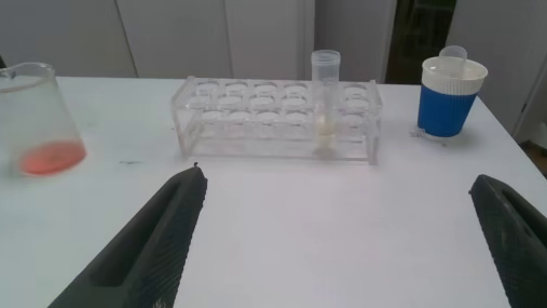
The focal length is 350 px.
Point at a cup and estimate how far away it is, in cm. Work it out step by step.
Position in the image: (454, 75)
Opposite edges: (422, 81), (471, 104)
Span in the image = sqrt((471 - 422)^2 + (104 - 81)^2) = 54 px
Actual span: about 6.7 cm
Distance = focal length * actual span / span in the image = 350 * 6.7 / 54 = 43.4 cm
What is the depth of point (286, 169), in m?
0.418
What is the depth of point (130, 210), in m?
0.362
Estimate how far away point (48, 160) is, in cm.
39.9
